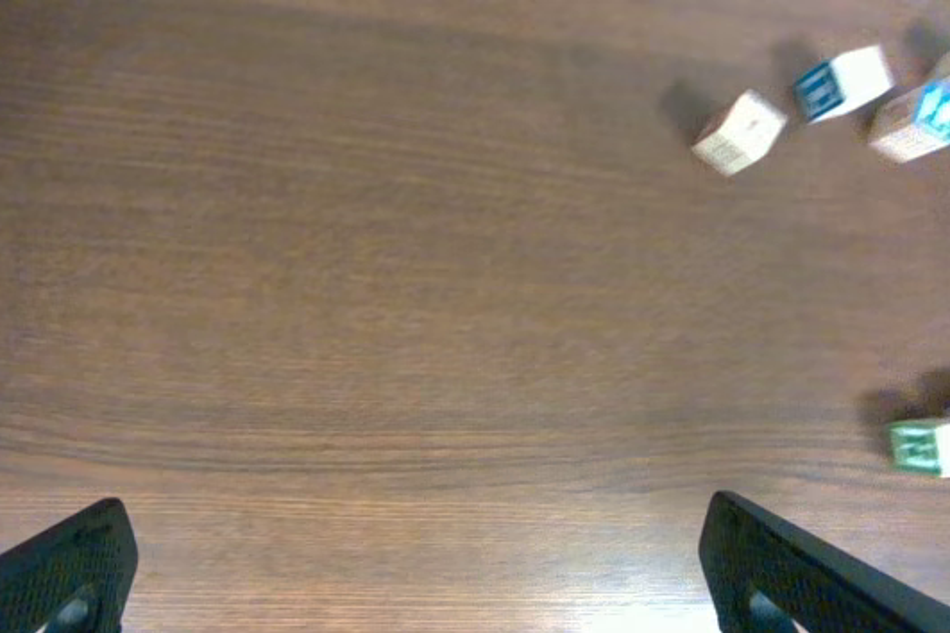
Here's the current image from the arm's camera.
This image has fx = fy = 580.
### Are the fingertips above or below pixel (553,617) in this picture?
above

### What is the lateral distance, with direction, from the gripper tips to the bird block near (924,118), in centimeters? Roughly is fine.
right: 31 cm

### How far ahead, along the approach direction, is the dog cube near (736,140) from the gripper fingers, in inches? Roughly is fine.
around 11 in

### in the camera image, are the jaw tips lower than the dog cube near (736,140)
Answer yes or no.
yes

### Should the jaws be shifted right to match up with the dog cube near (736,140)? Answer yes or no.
yes

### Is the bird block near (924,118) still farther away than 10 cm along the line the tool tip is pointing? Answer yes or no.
yes

